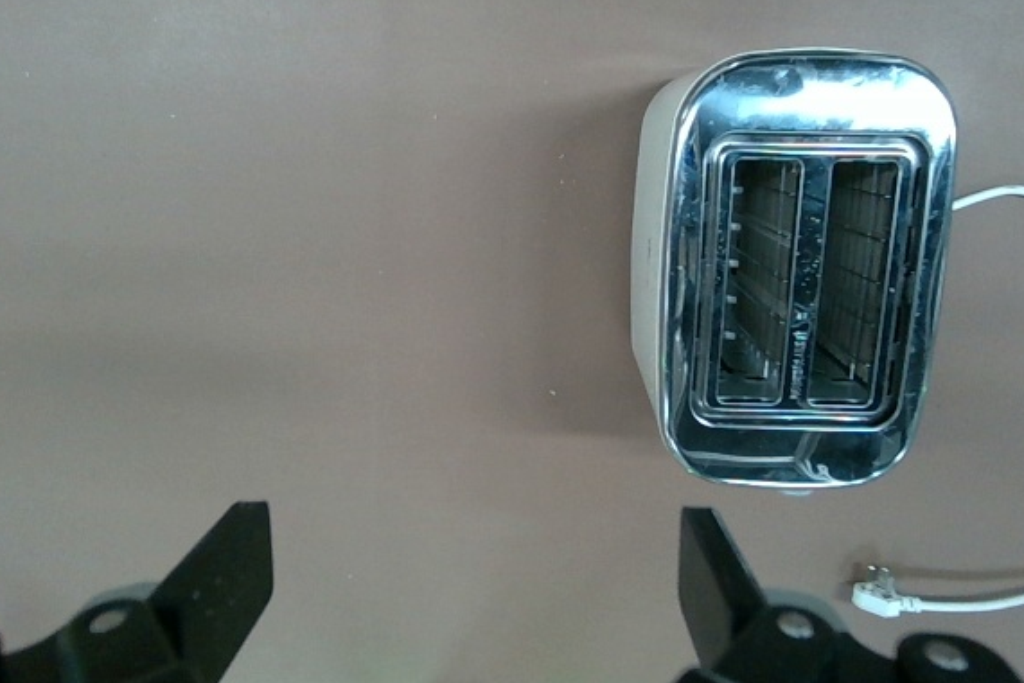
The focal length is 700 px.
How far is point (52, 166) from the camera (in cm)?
57.0
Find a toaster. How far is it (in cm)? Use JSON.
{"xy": [796, 180], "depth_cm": 37.5}
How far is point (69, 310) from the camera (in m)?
0.59
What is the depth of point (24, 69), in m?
0.56
